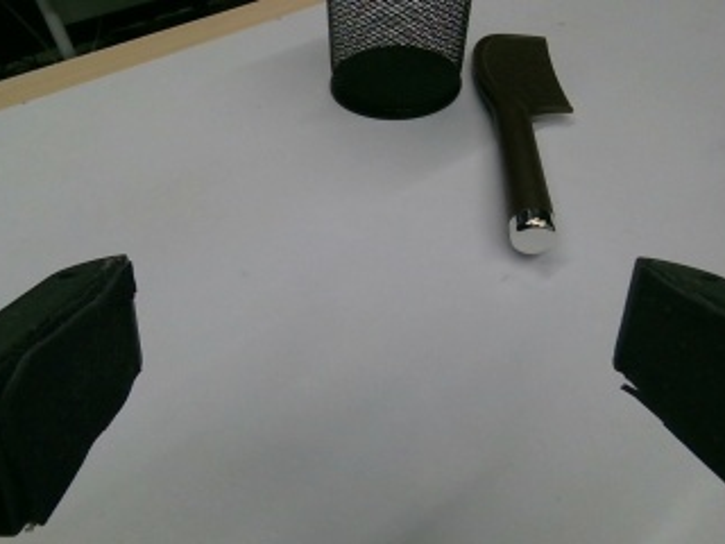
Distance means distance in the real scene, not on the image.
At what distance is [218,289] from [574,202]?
17.3 centimetres

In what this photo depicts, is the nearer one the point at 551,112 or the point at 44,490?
the point at 44,490

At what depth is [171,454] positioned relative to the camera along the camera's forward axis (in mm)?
163

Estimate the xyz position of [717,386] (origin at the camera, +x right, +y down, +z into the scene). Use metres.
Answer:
(0.053, 0.017, 0.075)

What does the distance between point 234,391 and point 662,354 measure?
0.139m

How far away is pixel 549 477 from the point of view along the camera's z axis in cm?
15.8

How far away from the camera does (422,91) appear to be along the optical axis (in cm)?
29.0

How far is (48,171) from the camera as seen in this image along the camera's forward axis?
0.879 ft

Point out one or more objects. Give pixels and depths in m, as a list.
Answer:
- comb (519, 121): 0.263 m

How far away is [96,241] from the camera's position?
23.0 cm

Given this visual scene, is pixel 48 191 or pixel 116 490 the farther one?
pixel 48 191

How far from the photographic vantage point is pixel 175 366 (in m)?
0.185

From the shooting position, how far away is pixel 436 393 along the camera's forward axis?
6.99 inches

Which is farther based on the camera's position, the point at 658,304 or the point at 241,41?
the point at 241,41

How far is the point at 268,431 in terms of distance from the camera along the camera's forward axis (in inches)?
6.62

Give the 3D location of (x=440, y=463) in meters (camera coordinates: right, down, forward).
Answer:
(0.025, 0.062, 0.161)

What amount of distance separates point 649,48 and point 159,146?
333 mm

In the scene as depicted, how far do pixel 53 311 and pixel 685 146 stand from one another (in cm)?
30.7
